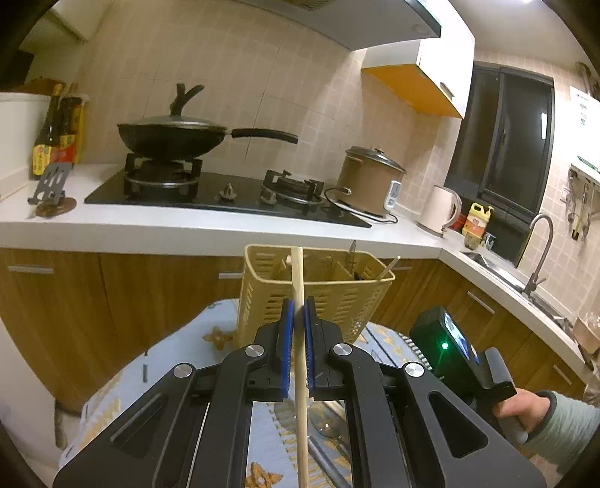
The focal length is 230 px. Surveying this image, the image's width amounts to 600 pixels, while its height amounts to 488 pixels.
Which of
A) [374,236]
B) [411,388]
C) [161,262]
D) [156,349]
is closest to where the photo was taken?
[411,388]

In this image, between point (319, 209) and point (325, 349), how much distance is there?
1.970 feet

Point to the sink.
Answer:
(500,271)

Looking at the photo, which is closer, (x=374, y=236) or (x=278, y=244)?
(x=278, y=244)

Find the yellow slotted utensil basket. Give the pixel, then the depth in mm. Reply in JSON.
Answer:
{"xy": [330, 296], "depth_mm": 243}

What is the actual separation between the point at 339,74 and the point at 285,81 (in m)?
0.29

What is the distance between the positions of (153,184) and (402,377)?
22.60 inches

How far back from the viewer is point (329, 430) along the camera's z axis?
0.679ft

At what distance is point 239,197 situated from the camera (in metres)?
0.52

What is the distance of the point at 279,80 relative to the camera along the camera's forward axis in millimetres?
767

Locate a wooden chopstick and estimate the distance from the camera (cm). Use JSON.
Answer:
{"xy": [299, 292], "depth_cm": 12.6}

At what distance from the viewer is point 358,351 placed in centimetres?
7.7

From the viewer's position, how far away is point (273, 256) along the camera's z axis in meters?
0.28

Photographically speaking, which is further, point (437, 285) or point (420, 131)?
point (420, 131)

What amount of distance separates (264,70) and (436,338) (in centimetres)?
100.4

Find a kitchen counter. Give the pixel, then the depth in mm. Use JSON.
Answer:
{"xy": [150, 225], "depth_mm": 294}

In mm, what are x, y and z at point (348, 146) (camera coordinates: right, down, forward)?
(252, -519, 1078)

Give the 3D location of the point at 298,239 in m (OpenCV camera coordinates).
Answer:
(-0.002, -0.018, 0.437)

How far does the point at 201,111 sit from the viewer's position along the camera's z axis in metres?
0.70

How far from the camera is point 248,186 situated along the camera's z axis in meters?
0.67

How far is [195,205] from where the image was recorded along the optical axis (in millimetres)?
410
